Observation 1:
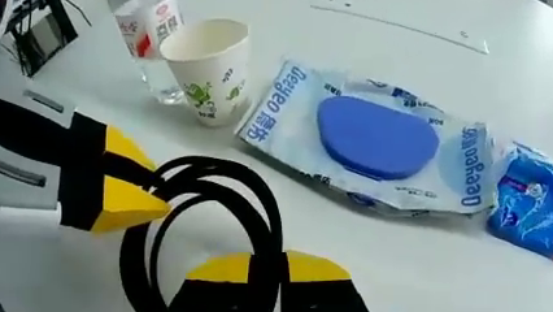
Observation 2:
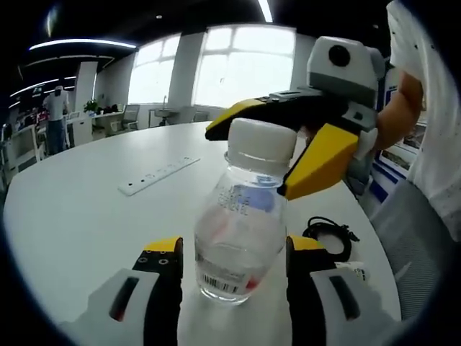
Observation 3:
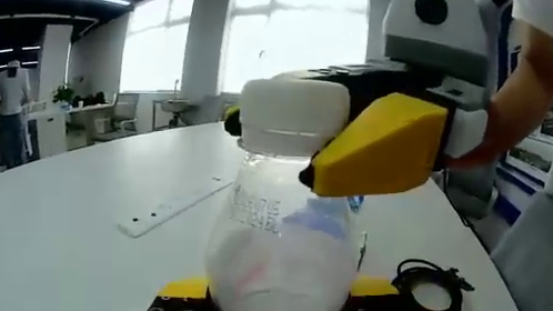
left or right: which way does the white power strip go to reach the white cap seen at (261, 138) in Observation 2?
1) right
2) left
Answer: 1
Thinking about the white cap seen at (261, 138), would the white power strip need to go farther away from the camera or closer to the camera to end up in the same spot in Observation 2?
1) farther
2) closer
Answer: 2
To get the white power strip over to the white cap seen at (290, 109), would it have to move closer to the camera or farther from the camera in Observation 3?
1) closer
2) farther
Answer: 1
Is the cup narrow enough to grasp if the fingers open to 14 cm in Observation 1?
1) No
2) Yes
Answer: 2
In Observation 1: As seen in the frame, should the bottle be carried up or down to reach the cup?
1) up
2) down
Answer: 2
